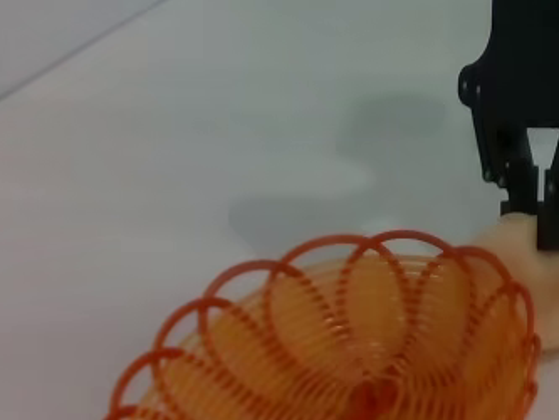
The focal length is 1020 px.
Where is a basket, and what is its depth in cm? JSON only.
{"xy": [373, 368], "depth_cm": 40.4}
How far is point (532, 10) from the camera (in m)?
0.40
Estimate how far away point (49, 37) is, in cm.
70.3
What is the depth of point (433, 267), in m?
0.42
